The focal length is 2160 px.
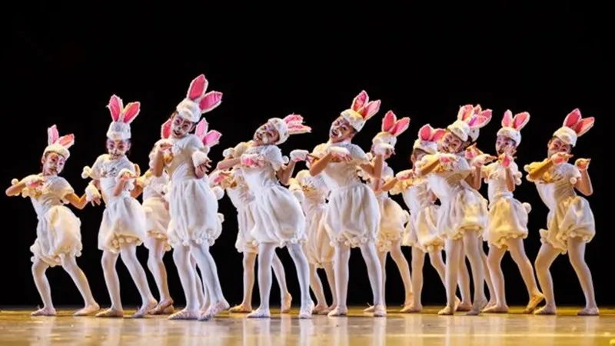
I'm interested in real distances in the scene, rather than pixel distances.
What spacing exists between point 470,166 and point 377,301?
155cm

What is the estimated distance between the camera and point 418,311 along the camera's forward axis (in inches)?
656

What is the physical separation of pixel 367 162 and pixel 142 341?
503cm

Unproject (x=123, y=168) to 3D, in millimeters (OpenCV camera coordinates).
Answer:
(-1299, -30, 15250)

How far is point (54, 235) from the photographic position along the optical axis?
15969mm

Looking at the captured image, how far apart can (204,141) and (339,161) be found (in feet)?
3.42

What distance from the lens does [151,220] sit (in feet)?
53.4

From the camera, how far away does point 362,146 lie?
21453 millimetres

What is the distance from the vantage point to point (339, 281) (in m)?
15.0

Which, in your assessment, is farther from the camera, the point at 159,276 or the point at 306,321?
the point at 159,276

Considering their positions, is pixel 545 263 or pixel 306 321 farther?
pixel 545 263

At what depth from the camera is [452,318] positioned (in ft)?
46.7

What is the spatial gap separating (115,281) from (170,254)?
8.04 metres

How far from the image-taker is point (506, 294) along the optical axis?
22.0 m

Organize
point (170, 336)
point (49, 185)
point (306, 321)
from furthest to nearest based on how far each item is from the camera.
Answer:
1. point (49, 185)
2. point (306, 321)
3. point (170, 336)

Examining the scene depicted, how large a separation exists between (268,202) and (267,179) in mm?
169

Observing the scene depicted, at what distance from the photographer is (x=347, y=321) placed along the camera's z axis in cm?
1360

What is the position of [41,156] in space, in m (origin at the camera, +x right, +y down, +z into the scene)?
(-2.60, -0.16, 21.08)

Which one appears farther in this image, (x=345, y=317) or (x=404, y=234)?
(x=404, y=234)

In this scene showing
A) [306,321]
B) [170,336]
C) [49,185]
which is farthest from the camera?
[49,185]

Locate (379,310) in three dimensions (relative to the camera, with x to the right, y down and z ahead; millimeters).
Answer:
(490, 935, 14727)

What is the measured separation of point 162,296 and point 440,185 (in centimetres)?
226

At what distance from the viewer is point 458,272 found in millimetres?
16422
